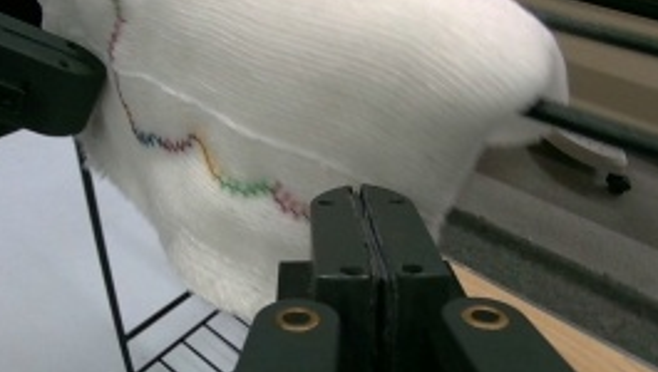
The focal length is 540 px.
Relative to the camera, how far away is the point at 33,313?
0.37 metres

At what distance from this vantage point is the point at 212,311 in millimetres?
387

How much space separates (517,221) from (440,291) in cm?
151.9

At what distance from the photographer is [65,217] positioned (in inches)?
17.84

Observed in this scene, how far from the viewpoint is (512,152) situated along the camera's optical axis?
5.897 ft

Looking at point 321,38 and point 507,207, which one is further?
point 507,207

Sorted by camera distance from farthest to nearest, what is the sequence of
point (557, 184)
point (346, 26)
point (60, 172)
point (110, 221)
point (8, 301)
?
point (557, 184), point (60, 172), point (110, 221), point (8, 301), point (346, 26)

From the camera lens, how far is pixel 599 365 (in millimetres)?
407

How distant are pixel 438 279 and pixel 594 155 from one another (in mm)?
1751

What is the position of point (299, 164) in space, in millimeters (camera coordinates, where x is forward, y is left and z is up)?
(138, 8, 5)

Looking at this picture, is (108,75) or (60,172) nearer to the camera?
(108,75)

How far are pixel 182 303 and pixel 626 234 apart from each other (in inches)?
56.96

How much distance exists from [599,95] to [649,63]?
121mm

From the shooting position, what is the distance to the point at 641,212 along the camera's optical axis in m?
1.59

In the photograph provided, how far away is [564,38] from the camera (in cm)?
125.6

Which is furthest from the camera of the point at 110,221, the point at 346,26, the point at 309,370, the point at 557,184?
the point at 557,184

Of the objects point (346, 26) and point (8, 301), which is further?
point (8, 301)

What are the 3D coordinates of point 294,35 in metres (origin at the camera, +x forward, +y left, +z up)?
(0.130, 0.008, 0.036)

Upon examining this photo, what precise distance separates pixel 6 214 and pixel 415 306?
18.49 inches

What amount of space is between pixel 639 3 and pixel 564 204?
2.821 feet

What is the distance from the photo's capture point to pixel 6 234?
1.412 feet

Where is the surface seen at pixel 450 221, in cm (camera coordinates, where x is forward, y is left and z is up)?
(148.4, -33.0, -9.8)

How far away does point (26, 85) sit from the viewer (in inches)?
5.60
